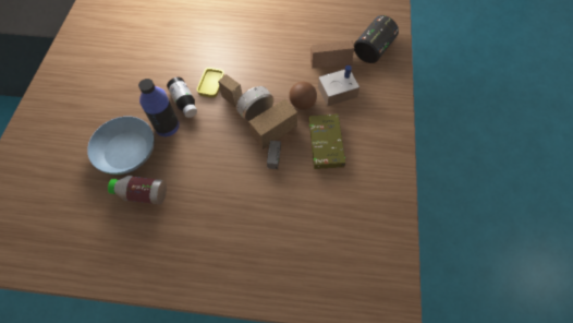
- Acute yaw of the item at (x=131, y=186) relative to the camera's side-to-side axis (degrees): 8
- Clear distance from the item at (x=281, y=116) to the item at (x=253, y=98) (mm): 20
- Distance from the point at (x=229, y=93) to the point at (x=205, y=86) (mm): 99
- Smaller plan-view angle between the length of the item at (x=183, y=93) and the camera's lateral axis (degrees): 60
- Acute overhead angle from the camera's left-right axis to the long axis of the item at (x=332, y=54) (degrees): 8
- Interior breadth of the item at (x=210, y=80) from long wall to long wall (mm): 44
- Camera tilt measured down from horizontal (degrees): 63
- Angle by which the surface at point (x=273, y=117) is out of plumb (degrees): 90
